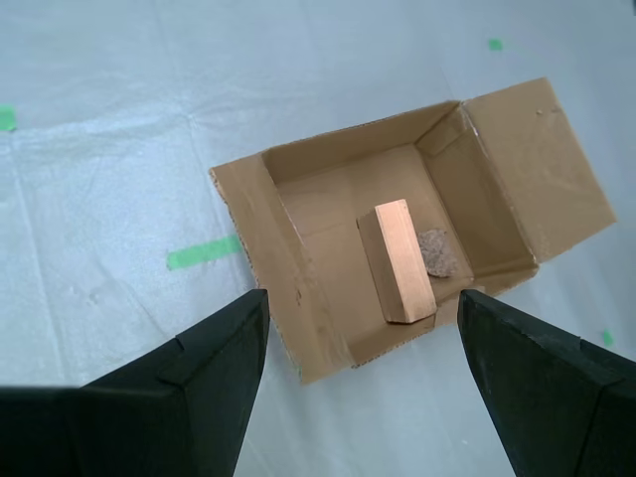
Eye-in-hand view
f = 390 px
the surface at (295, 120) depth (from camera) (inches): 18
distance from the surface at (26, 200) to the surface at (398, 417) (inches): 17
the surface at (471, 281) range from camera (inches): 19
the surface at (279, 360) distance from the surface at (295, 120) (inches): 11
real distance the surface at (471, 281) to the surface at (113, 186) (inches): 16
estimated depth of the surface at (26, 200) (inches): 14
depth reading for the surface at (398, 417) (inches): 17
